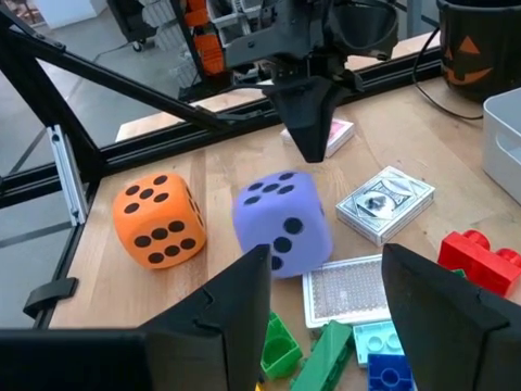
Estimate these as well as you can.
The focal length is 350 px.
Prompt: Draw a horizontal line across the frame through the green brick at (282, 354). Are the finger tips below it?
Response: No

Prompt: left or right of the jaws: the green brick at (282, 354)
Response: Left

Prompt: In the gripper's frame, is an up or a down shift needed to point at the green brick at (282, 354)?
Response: Down

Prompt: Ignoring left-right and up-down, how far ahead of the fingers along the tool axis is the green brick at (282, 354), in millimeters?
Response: 117 millimeters

